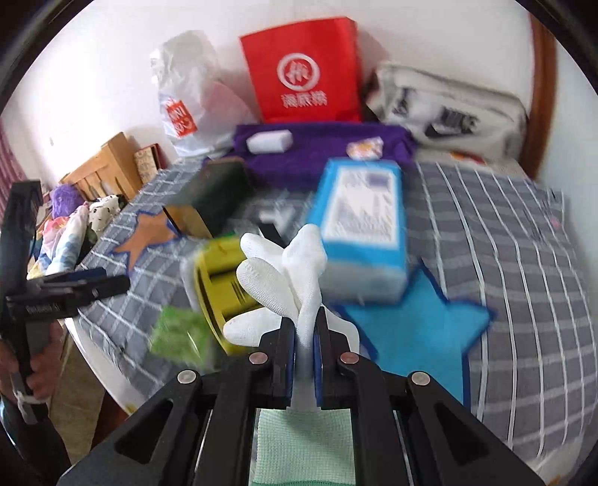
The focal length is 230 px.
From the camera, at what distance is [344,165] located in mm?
259

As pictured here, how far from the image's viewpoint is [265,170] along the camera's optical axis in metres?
0.331

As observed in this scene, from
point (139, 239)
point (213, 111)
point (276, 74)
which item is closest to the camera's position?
point (139, 239)

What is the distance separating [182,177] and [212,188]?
25.2 cm

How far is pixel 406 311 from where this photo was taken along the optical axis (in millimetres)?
194

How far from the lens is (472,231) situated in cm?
22.8

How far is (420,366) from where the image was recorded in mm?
157

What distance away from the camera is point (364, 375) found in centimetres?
6.9

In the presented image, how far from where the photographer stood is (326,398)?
65mm

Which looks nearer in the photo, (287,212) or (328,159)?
(287,212)

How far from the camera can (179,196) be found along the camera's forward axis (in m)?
0.279

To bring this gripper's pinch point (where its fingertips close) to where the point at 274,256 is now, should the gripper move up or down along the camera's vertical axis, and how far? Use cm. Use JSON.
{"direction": "up", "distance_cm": 3.5}

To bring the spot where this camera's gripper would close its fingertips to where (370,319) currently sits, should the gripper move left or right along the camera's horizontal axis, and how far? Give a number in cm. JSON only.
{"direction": "right", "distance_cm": 5.9}

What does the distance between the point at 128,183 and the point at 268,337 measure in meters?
1.089

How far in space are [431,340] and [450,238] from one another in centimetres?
13.2

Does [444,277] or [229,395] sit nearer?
[229,395]

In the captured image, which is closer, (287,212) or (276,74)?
(287,212)

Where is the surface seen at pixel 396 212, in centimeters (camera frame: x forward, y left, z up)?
(20.0, -8.6, 3.9)

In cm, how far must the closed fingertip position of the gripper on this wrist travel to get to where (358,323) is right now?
8.5

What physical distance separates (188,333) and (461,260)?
0.291m

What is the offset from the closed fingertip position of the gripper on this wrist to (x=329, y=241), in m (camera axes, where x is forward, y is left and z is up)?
(0.061, -0.020, 0.047)

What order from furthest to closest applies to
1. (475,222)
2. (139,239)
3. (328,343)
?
(139,239)
(475,222)
(328,343)

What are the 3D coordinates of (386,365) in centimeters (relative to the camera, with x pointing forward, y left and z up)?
(16.6, -6.8, -9.2)

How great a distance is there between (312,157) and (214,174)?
0.184m

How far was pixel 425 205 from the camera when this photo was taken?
278 millimetres

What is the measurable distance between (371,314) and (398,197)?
117 mm

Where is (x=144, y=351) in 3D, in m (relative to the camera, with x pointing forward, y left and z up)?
(0.202, 0.185, -0.112)
